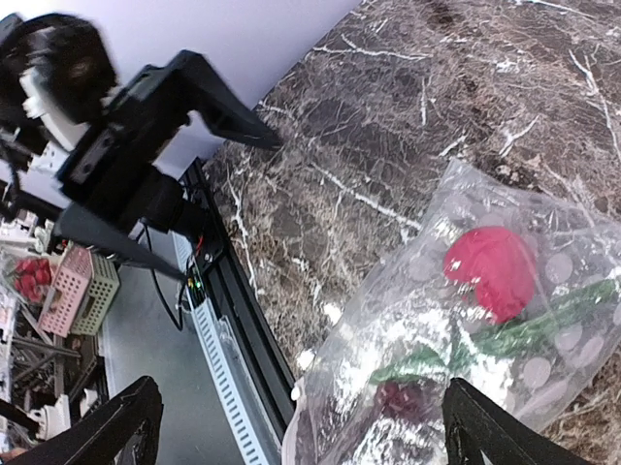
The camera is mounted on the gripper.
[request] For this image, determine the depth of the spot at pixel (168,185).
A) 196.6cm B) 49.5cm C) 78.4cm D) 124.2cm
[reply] B
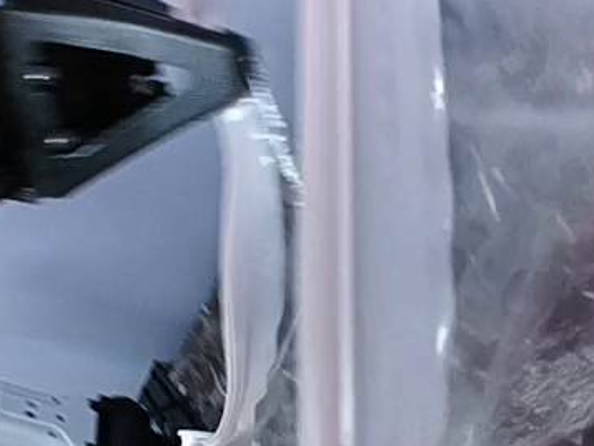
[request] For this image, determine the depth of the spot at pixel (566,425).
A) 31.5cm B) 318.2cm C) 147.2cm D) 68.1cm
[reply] A
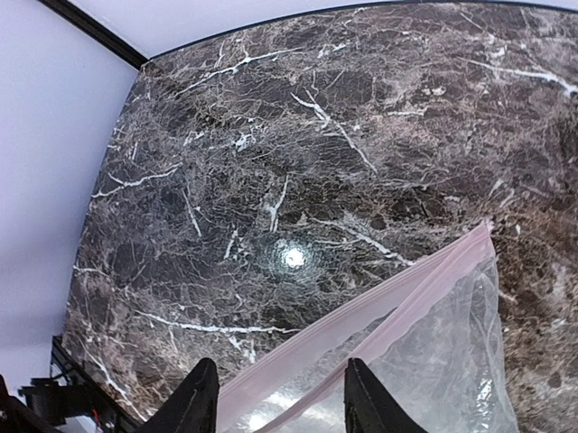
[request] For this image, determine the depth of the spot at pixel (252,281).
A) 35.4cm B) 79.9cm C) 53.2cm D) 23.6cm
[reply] A
